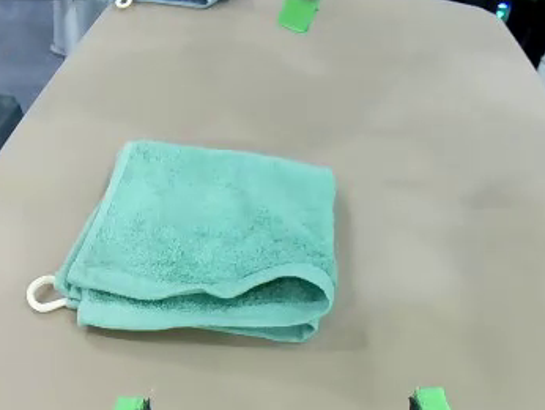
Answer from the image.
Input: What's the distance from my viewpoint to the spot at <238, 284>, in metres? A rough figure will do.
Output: 0.38 metres.
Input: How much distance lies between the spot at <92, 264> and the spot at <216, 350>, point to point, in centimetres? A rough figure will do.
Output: 11 centimetres.
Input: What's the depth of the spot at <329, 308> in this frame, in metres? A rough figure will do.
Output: 0.36 metres.
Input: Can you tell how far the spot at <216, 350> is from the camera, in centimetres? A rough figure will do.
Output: 35 centimetres.
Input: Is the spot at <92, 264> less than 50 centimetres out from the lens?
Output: Yes.
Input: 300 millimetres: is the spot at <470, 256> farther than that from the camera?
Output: Yes.
